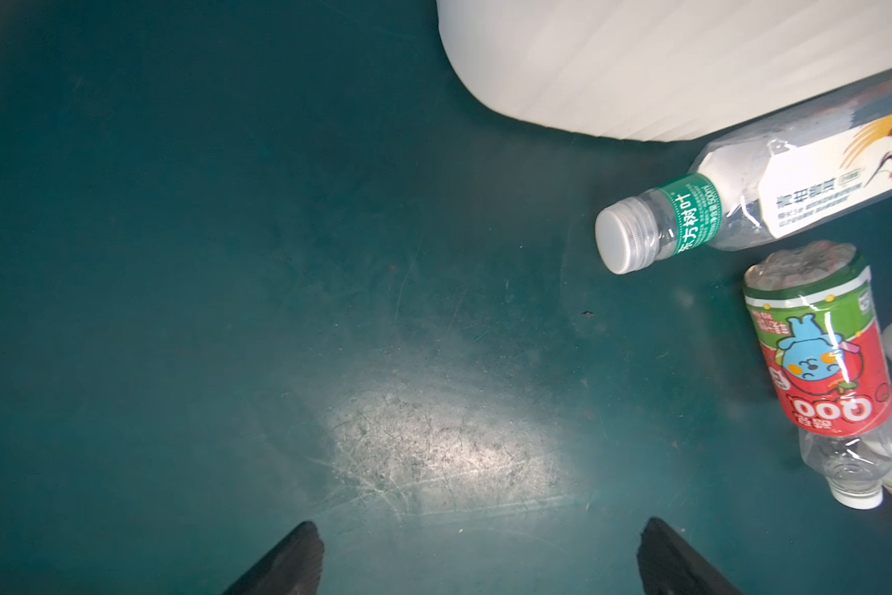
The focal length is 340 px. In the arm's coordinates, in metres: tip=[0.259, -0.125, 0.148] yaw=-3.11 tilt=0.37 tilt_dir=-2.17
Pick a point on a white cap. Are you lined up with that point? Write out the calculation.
White cap: at (626, 233)
Spot straight below the gripper: (434, 369)
Gap right in the image ~ 0.108 m
Gap up in the image ~ 0.079 m
Image right, in the arm's axes = (cos(yaw), sin(yaw)) = (cos(-3.11), sin(-3.11)) = (-1.000, -0.032)
Image up, in the arm's axes = (-sin(yaw), cos(yaw)) = (0.032, -1.000)
Move = gap right * image right + gap up * image up = 0.108 * (-1.000, -0.032) + 0.079 * (0.032, -1.000) = (-0.105, -0.082) m
Goal = tip + move = (0.259, -0.125) + (-0.105, -0.082) = (0.154, -0.207) m
Distance to move = sqrt((-0.105)**2 + (-0.082)**2) = 0.133 m
Lined up (within 0.02 m)? 0.133 >= 0.02, so no
